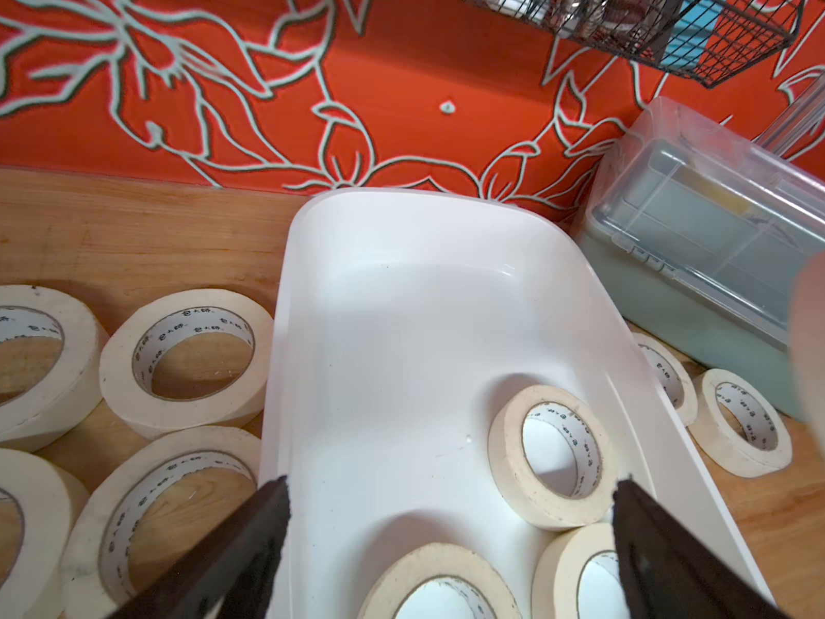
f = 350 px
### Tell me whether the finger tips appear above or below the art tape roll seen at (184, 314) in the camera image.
below

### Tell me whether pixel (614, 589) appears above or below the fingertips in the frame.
below

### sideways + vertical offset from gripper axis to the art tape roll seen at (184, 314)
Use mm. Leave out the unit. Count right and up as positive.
-220, -54

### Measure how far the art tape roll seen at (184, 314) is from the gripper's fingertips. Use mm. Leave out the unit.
297

